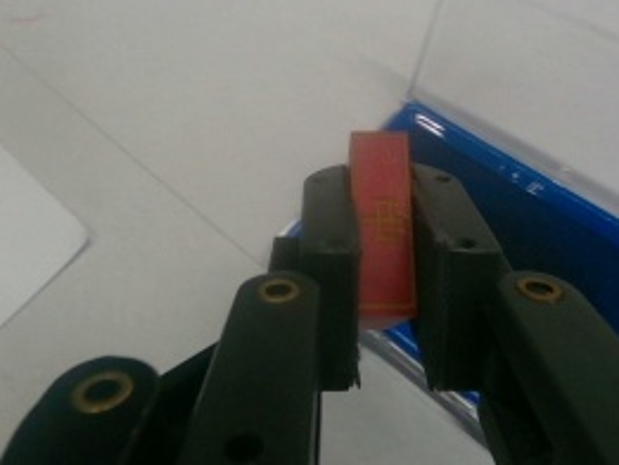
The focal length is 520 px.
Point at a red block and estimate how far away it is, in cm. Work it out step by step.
Position in the image: (378, 150)
Endpoints: (378, 131), (387, 326)
Apparent size = √((387 − 378)² + (326 − 131)²) = 195 px
Real size ≈ 3.7 cm
Depth = focal length × real size / apparent size = 520 × 3.7 / 195 = 9.9 cm
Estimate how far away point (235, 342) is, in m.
0.061
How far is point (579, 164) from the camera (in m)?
0.210
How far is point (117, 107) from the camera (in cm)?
24.8
